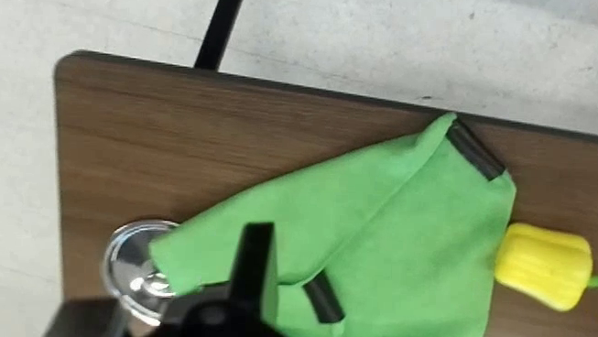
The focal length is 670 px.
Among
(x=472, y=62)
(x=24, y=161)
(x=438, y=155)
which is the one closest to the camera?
(x=438, y=155)

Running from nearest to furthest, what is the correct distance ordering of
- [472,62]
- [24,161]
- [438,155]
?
[438,155]
[472,62]
[24,161]

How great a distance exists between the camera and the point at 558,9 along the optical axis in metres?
1.15

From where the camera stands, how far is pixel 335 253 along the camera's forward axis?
51.9 centimetres

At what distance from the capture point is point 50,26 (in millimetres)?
1358

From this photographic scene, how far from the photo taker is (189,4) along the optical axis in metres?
1.28

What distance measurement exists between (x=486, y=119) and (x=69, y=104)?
0.31 metres

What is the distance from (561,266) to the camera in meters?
0.48

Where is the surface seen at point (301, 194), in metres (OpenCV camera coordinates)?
(0.003, 0.020, 0.509)

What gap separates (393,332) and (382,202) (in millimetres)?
118

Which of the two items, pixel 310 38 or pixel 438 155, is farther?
pixel 310 38

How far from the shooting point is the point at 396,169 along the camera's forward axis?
488 millimetres

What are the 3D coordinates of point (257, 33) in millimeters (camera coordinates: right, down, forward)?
(-76, -254, 1276)

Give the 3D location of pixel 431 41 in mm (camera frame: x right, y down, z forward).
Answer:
(243, -232, 1214)

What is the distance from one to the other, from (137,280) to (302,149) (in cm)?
17.6

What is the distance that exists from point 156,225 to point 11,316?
1335 millimetres

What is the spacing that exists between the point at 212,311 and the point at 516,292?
46.1cm

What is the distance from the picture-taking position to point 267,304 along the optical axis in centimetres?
13.4

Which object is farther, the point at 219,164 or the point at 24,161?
the point at 24,161

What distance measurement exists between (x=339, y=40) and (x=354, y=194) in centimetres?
79.2

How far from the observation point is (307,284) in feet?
1.73

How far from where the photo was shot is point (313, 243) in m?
0.52

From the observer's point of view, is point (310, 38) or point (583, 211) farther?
point (310, 38)
